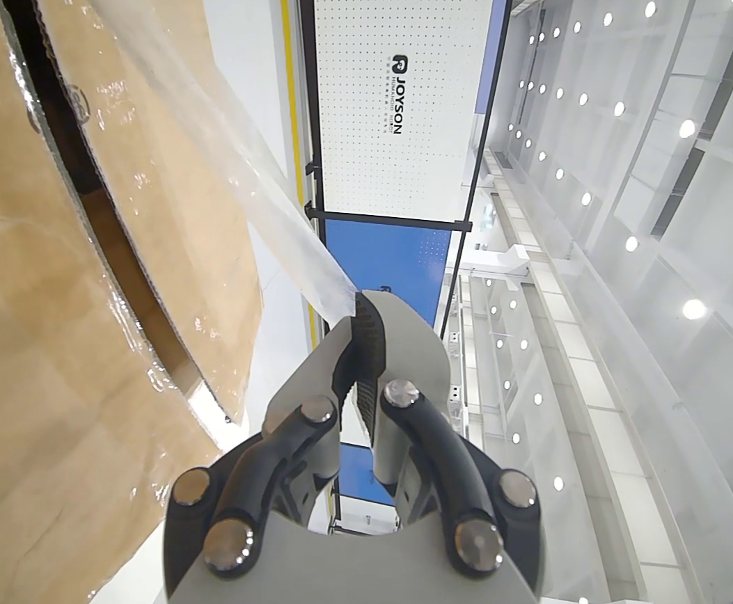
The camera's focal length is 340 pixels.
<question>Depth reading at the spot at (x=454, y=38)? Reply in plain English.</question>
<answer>In camera coordinates, the spot at (x=454, y=38) has a depth of 1.74 metres.</answer>
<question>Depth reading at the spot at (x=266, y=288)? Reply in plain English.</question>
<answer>In camera coordinates, the spot at (x=266, y=288) has a depth of 2.00 metres.</answer>
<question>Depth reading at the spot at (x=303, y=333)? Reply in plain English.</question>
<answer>In camera coordinates, the spot at (x=303, y=333) has a depth of 2.67 metres.</answer>
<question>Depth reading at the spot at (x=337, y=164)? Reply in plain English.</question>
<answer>In camera coordinates, the spot at (x=337, y=164) has a depth of 2.27 metres.</answer>
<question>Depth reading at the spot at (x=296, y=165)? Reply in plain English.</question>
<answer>In camera coordinates, the spot at (x=296, y=165) has a depth of 2.13 metres.</answer>
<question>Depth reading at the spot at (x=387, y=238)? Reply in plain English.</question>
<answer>In camera coordinates, the spot at (x=387, y=238) has a depth of 2.49 metres.</answer>
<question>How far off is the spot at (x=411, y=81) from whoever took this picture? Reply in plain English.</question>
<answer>From the viewpoint of this photo, the spot at (x=411, y=81) is 1.91 metres away.</answer>
